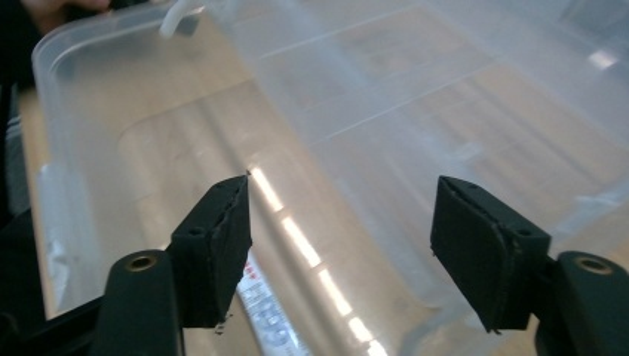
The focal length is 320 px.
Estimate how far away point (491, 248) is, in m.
0.073
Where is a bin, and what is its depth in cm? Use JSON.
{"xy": [95, 134], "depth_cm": 32.0}
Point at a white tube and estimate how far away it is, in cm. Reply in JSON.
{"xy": [267, 315], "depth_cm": 22.9}
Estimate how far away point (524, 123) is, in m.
0.334
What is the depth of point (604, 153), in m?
0.312
